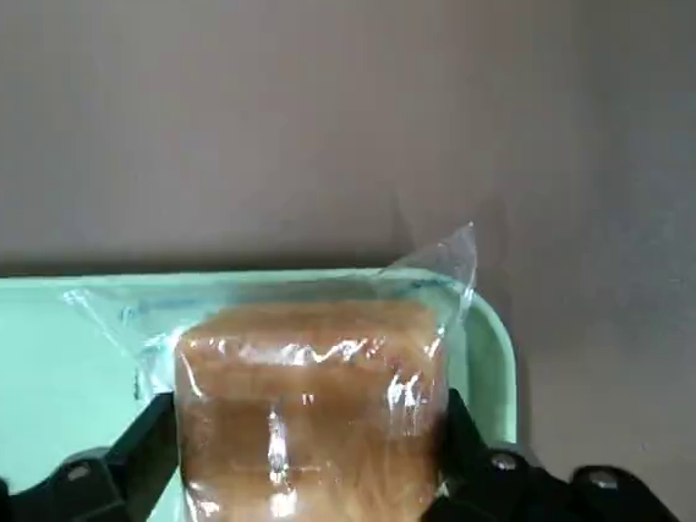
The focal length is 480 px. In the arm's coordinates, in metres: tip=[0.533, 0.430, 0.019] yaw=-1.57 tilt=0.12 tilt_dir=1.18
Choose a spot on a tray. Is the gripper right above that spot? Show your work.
Tray: pixel (40, 388)
Going straight down, the gripper lands at: (311, 396)
Gap right in the image: about -0.105 m
Gap up in the image: about -0.005 m
Image right, in the arm's axes = (cos(yaw), sin(yaw)) = (cos(-1.57), sin(-1.57)) = (0.001, -1.000)
Image up, in the arm's axes = (-sin(yaw), cos(yaw)) = (1.000, 0.001)
Move = gap right * image right + gap up * image up = -0.105 * (0.001, -1.000) + (-0.005) * (1.000, 0.001) = (-0.005, 0.105) m
Target = tip + move = (0.533, 0.430) + (-0.005, 0.105) = (0.528, 0.535) m
Distance to move = sqrt((-0.005)^2 + 0.105^2) = 0.105 m
Lined up (within 0.02 m)? 0.105 >= 0.02, so no
